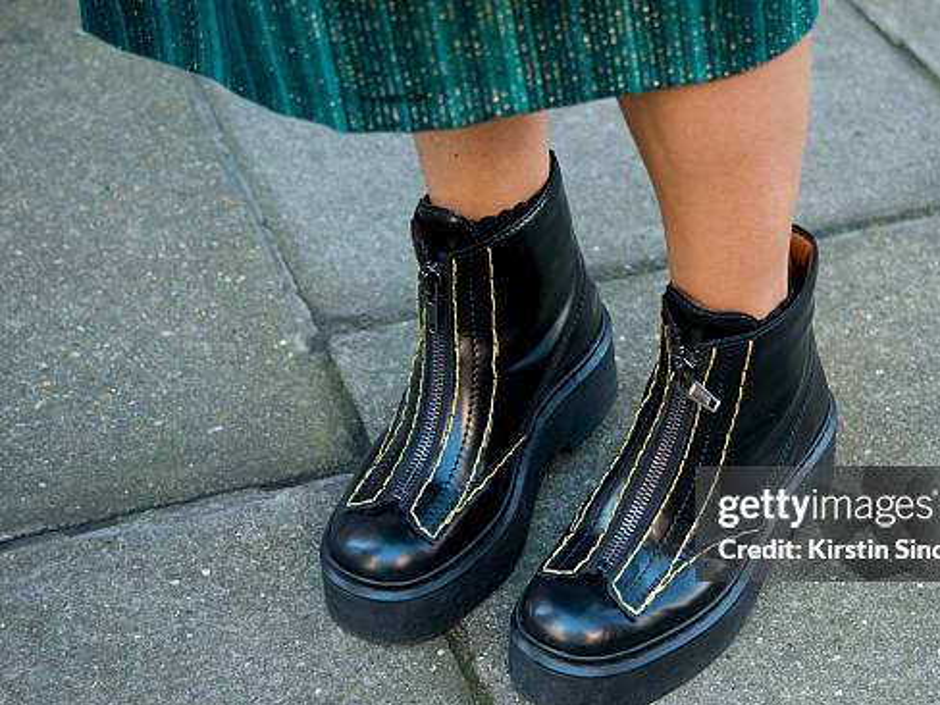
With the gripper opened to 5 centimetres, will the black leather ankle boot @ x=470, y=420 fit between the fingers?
no
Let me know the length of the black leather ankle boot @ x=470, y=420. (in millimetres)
About 286 millimetres, I think.
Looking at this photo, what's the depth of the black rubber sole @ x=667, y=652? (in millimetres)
1218 millimetres from the camera.
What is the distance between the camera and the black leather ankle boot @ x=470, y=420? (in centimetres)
126.0 centimetres from the camera.
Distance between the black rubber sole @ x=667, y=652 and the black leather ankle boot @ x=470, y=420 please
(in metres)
Just about 0.175 metres.
